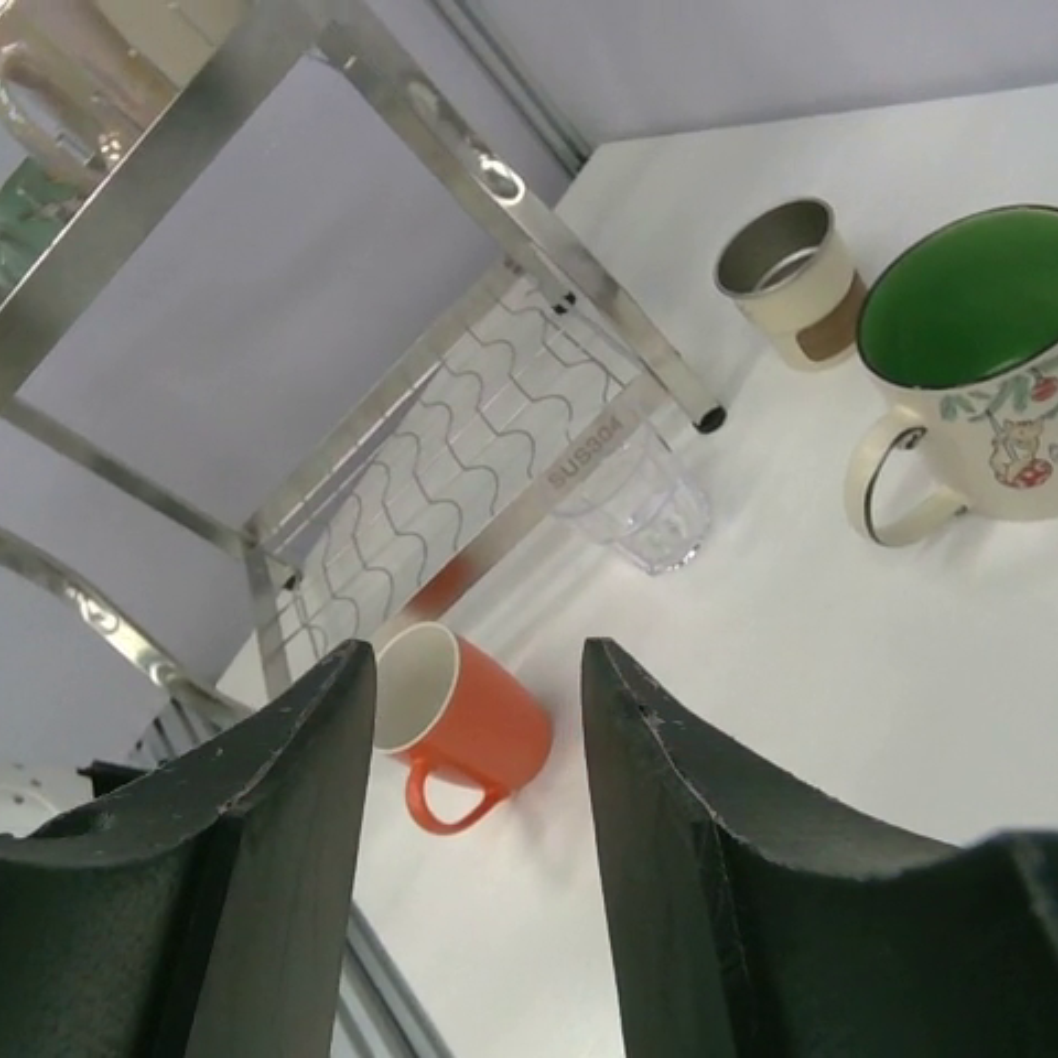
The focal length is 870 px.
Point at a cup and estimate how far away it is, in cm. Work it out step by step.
Location: (990, 307)
Edges: (957, 220), (1012, 519)
Span in pixels = sqrt((1012 - 957)^2 + (519 - 220)^2) = 304 px
True span: about 14.5 cm
Depth = focal length * true span / span in pixels = 870 * 14.5 / 304 = 41.5 cm
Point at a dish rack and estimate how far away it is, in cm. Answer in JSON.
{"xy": [545, 362], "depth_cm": 69.4}
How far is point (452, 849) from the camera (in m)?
0.551
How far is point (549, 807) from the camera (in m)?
0.518
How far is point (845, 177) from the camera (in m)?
0.643
